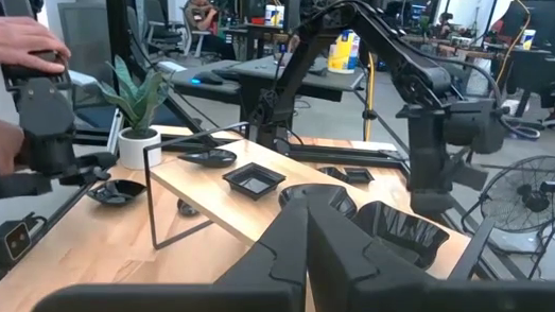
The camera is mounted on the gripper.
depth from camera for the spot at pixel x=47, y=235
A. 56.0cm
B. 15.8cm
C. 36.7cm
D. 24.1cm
A.

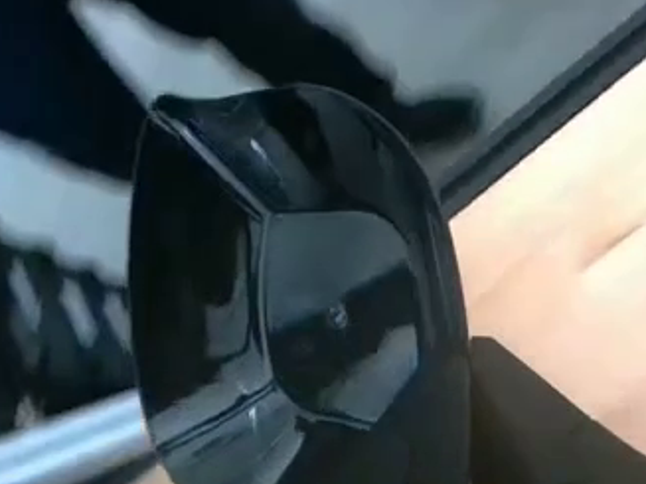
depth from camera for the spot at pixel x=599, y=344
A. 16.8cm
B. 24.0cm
B.

